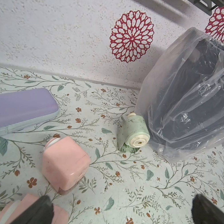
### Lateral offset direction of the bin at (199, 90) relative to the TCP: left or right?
Right

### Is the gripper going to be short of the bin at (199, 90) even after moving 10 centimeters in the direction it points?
Yes

